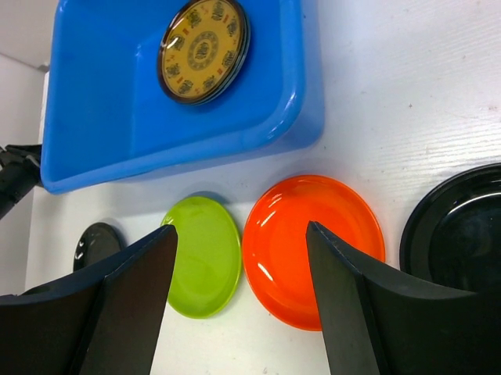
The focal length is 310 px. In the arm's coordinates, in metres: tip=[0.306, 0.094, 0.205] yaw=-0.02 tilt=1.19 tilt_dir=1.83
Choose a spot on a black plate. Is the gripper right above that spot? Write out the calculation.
Black plate: pixel (451, 237)
Going straight down, the gripper lands at: (356, 244)
Error right in the picture ≈ 0.078 m
Error up in the picture ≈ 0.001 m
Picture right, in the arm's axes = (cos(yaw), sin(yaw)) = (cos(-0.02), sin(-0.02)) = (1.000, -0.020)
Picture up, in the arm's axes = (-sin(yaw), cos(yaw)) = (0.020, 1.000)
Move = error right × picture right + error up × picture up = 0.078 × (1.000, -0.020) + 0.001 × (0.020, 1.000) = (0.078, -0.001) m
Goal = tip + move = (0.306, 0.094) + (0.078, -0.001) = (0.384, 0.093) m
Length of the move = √(0.078² + (-0.001)²) = 0.078 m
Lined up (within 0.02 m)? 0.078 ≥ 0.02, so no
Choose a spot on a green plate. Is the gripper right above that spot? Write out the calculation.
Green plate: pixel (207, 269)
Going straight down, the gripper lands at: (356, 244)
Error right in the picture ≈ -0.185 m
Error up in the picture ≈ -0.023 m
Picture right, in the arm's axes = (cos(yaw), sin(yaw)) = (cos(-0.02), sin(-0.02)) = (1.000, -0.020)
Picture up, in the arm's axes = (-sin(yaw), cos(yaw)) = (0.020, 1.000)
Move = error right × picture right + error up × picture up = -0.185 × (1.000, -0.020) + (-0.023) × (0.020, 1.000) = (-0.185, -0.019) m
Goal = tip + move = (0.306, 0.094) + (-0.185, -0.019) = (0.121, 0.075) m
Length of the move = √((-0.185)² + (-0.019)²) = 0.186 m
Lined up (within 0.02 m)? 0.186 ≥ 0.02, so no
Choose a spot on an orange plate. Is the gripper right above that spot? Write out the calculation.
Orange plate: pixel (275, 251)
Going straight down, the gripper lands at: (356, 244)
Error right in the picture ≈ -0.084 m
Error up in the picture ≈ -0.005 m
Picture right, in the arm's axes = (cos(yaw), sin(yaw)) = (cos(-0.02), sin(-0.02)) = (1.000, -0.020)
Picture up, in the arm's axes = (-sin(yaw), cos(yaw)) = (0.020, 1.000)
Move = error right × picture right + error up × picture up = -0.084 × (1.000, -0.020) + (-0.005) × (0.020, 1.000) = (-0.084, -0.003) m
Goal = tip + move = (0.306, 0.094) + (-0.084, -0.003) = (0.222, 0.091) m
Length of the move = √((-0.084)² + (-0.003)²) = 0.084 m
Lined up (within 0.02 m)? 0.084 ≥ 0.02, so no
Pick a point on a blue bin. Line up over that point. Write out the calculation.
Blue bin: pixel (113, 126)
Going straight down, the gripper lands at: (356, 244)
Error right in the picture ≈ -0.348 m
Error up in the picture ≈ 0.197 m
Picture right, in the arm's axes = (cos(yaw), sin(yaw)) = (cos(-0.02), sin(-0.02)) = (1.000, -0.020)
Picture up, in the arm's axes = (-sin(yaw), cos(yaw)) = (0.020, 1.000)
Move = error right × picture right + error up × picture up = -0.348 × (1.000, -0.020) + 0.197 × (0.020, 1.000) = (-0.344, 0.204) m
Goal = tip + move = (0.306, 0.094) + (-0.344, 0.204) = (-0.038, 0.298) m
Length of the move = √((-0.344)² + 0.204²) = 0.400 m
Lined up before moving (within 0.02 m)? 0.400 ≥ 0.02, so no
